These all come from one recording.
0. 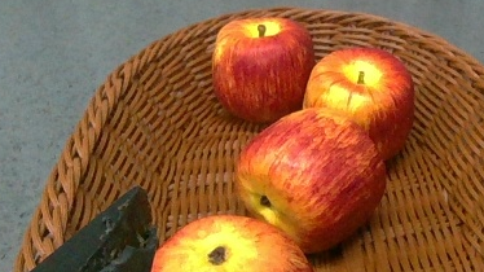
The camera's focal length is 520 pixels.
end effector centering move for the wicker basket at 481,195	right: 3.3 in, down: 4.8 in
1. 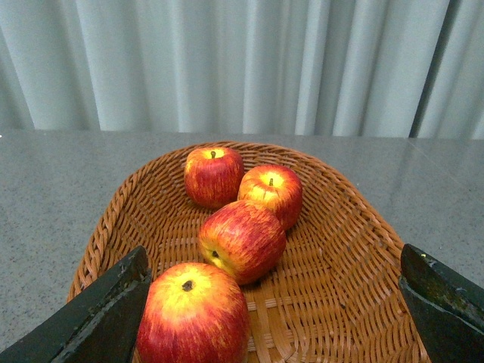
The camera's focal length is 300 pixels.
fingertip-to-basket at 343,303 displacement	right: 3.0 in, down: 5.4 in, forward: 3.5 in
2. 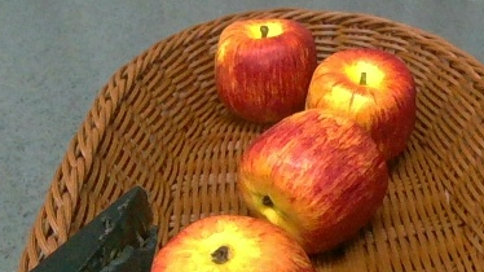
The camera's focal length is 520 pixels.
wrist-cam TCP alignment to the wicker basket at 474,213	right: 3.1 in, down: 5.2 in
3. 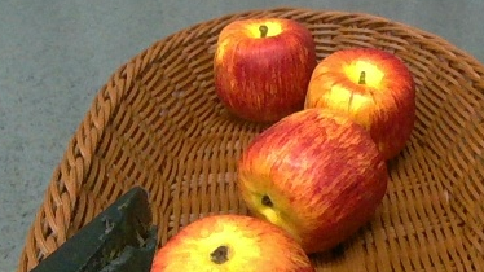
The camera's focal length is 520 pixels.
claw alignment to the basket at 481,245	right: 3.1 in, down: 5.3 in
